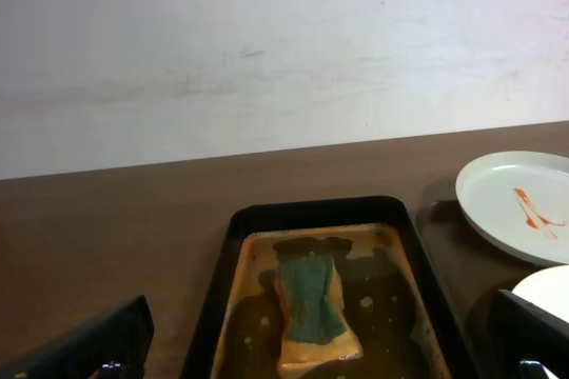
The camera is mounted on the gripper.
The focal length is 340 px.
[request] In this image, is the sponge less than 13 inches from the tips of the fingers? Write 1 for yes and 0 for no.
[reply] 1
[request] Estimate how much forward motion is left before the fingertips draw level with the black tray at pixel 325,214. (Unit: inches)
[reply] 10.6
[request] Forward distance along the gripper's axis, fingertips to the plate at pixel 554,211, in inches?
[reply] 10.4
[request] Left/right offset of the plate at pixel 554,211 with respect to the end effector, in inches? Count right as positive.
[reply] +10.4
